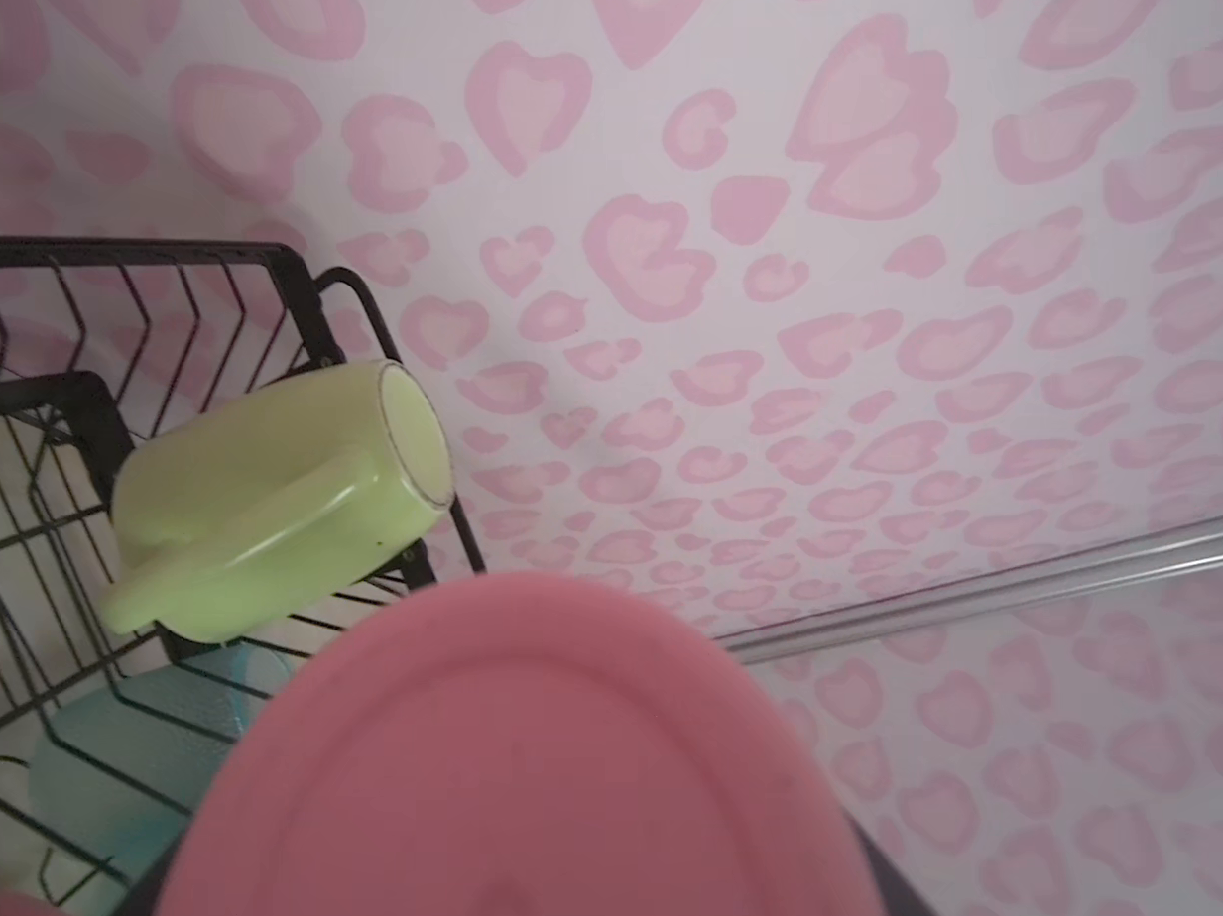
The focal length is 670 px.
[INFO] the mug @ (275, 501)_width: 73 millimeters
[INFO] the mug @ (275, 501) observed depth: 205 millimeters
